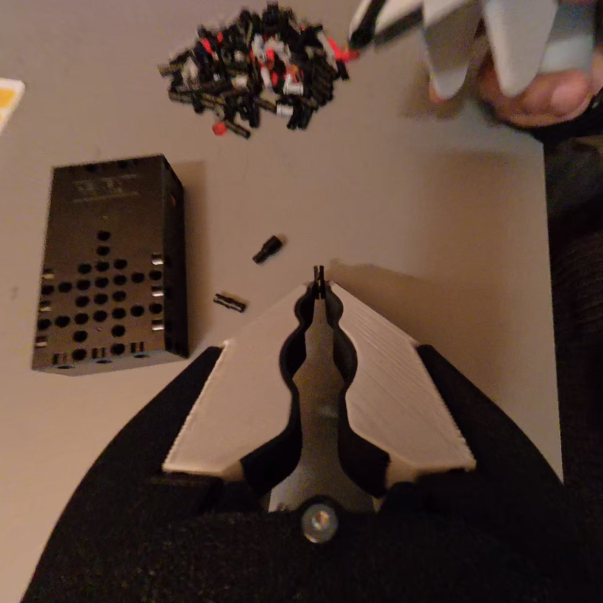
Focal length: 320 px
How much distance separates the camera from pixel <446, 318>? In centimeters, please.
Around 16.1 centimeters.
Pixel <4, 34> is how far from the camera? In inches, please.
Close to 9.9 inches.
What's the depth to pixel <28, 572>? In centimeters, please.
It's about 13.6 centimeters away.
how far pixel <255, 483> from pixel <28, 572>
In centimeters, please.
~14.4 centimeters
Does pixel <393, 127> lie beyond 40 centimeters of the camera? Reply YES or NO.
NO
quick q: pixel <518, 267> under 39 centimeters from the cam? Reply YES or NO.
YES
